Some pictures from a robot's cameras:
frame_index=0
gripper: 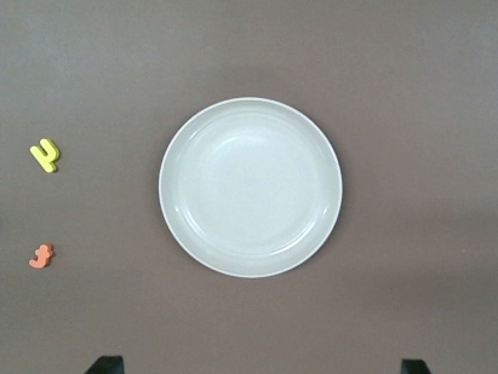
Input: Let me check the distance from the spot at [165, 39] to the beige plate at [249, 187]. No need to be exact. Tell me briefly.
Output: Somewhere around 183 mm.
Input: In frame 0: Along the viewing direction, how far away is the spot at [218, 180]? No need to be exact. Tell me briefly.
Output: 532 mm.
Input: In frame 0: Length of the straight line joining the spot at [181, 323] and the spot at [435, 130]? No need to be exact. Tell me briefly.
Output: Looks like 374 mm.
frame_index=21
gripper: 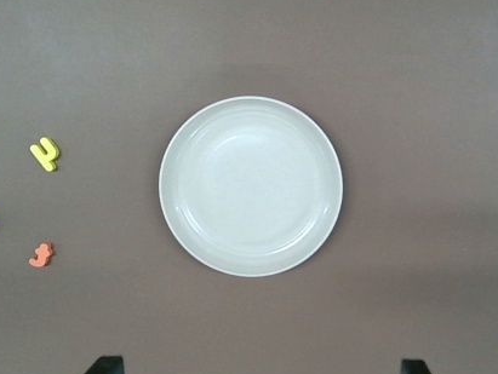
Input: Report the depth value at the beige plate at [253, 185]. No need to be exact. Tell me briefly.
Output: About 529 mm from the camera.
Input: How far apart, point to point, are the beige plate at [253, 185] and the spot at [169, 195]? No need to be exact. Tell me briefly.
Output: Roughly 91 mm in a straight line.
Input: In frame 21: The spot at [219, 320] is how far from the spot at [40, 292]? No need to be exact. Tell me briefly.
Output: Approximately 216 mm.
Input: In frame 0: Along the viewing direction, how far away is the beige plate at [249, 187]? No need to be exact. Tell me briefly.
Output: 531 mm.
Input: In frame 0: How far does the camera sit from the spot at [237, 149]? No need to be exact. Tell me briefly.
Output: Close to 525 mm.
